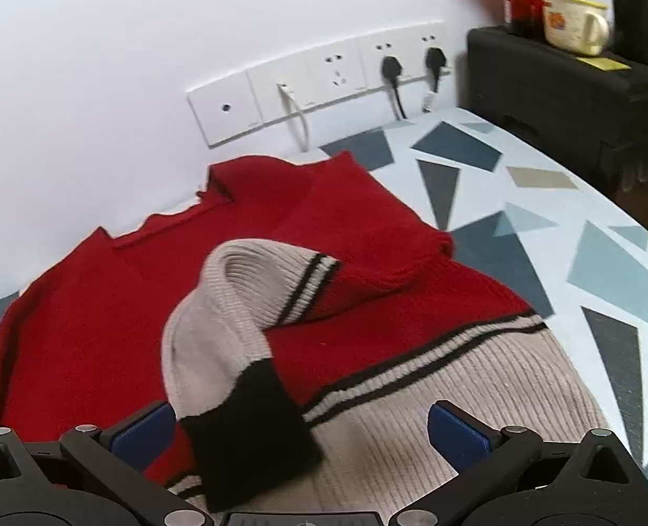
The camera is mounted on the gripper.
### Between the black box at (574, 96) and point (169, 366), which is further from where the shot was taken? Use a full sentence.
Of point (169, 366) and the black box at (574, 96), the one farther from the camera is the black box at (574, 96).

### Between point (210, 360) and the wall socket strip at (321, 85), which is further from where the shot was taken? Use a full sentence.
Of the wall socket strip at (321, 85) and point (210, 360), the one farther from the camera is the wall socket strip at (321, 85).

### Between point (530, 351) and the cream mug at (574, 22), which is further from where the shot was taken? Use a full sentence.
Of the cream mug at (574, 22) and point (530, 351), the one farther from the camera is the cream mug at (574, 22).

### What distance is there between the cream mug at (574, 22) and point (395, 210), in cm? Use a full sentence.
The direct distance between the cream mug at (574, 22) and point (395, 210) works out to 37.6 cm.

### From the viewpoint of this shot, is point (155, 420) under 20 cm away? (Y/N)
Y

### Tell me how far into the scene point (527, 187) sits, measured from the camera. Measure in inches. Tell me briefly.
Point (527, 187) sits 17.1 in from the camera.

